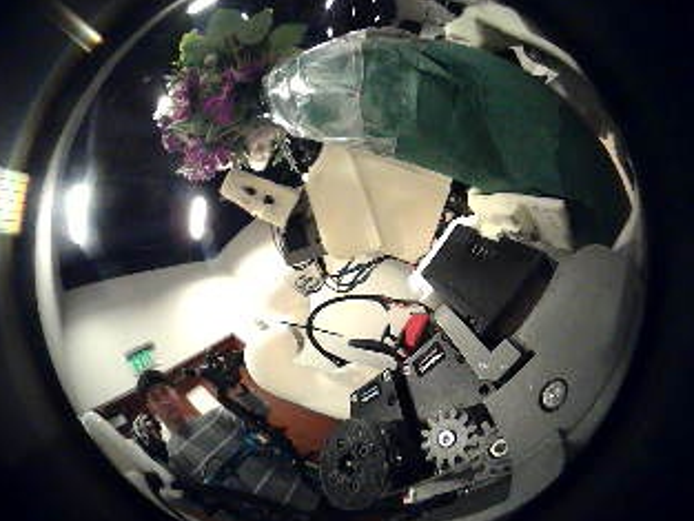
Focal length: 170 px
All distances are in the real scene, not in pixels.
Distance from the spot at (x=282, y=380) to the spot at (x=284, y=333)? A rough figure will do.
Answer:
11cm
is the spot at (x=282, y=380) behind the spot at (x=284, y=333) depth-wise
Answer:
No
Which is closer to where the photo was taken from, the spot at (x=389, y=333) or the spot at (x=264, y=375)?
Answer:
The spot at (x=264, y=375)
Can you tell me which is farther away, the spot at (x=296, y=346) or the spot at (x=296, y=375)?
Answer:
The spot at (x=296, y=346)
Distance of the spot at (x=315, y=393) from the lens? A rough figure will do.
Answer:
28cm
